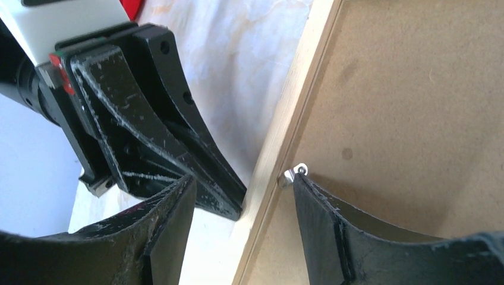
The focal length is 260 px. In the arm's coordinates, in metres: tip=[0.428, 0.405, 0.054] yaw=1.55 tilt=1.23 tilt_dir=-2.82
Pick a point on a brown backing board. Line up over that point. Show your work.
Brown backing board: at (397, 139)
Going straight down, the gripper lands at: (271, 182)
Gap right in the picture: about 0.077 m
Gap up in the picture: about 0.016 m
Picture right, in the arm's axes = (cos(yaw), sin(yaw)) = (cos(1.55), sin(1.55)) = (0.021, 1.000)
Picture up, in the arm's axes = (-sin(yaw), cos(yaw)) = (-1.000, 0.021)
Move = gap right * picture right + gap up * picture up = 0.077 * (0.021, 1.000) + 0.016 * (-1.000, 0.021) = (-0.014, 0.077) m
Goal = tip + move = (0.428, 0.405) + (-0.014, 0.077) = (0.414, 0.482) m
Length of the move = sqrt((-0.014)^2 + 0.077^2) = 0.078 m
Already lined up (within 0.02 m)? 0.078 >= 0.02, so no
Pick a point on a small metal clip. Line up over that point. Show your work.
Small metal clip: at (286, 179)
Going straight down, the gripper lands at: (271, 182)
Gap right in the picture: about 0.013 m
Gap up in the picture: about 0.001 m
Picture right, in the arm's axes = (cos(yaw), sin(yaw)) = (cos(1.55), sin(1.55)) = (0.021, 1.000)
Picture up, in the arm's axes = (-sin(yaw), cos(yaw)) = (-1.000, 0.021)
Move = gap right * picture right + gap up * picture up = 0.013 * (0.021, 1.000) + 0.001 * (-1.000, 0.021) = (-0.001, 0.013) m
Goal = tip + move = (0.428, 0.405) + (-0.001, 0.013) = (0.427, 0.418) m
Length of the move = sqrt((-0.001)^2 + 0.013^2) = 0.013 m
Already lined up (within 0.02 m)? 0.013 < 0.02, so yes
